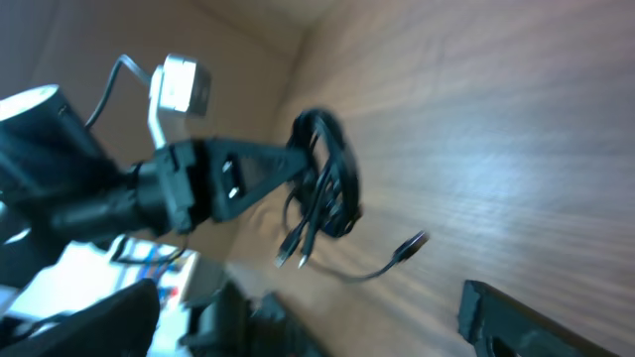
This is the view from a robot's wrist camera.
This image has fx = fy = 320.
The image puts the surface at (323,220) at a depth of 21.5 cm.
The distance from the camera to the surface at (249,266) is 77.7 cm.
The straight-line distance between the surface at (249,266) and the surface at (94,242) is 53.9 cm.
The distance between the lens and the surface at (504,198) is 28.5 cm.
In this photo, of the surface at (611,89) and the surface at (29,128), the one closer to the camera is the surface at (29,128).
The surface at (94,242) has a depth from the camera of 26.3 cm.
